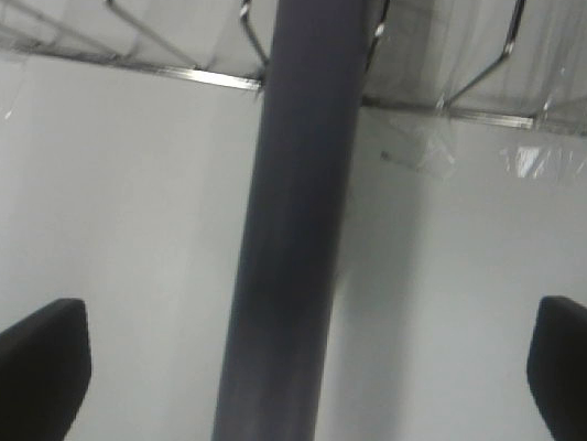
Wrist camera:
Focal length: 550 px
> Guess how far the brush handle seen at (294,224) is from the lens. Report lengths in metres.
about 0.158 metres
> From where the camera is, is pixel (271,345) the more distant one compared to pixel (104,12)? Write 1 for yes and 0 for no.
0
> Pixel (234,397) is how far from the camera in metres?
about 0.155 metres
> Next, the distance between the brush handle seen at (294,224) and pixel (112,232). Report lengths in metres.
about 0.141 metres
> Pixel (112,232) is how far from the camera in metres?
about 0.269 metres
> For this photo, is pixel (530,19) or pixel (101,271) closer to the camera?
pixel (530,19)
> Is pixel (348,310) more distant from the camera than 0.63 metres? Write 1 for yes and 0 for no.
0
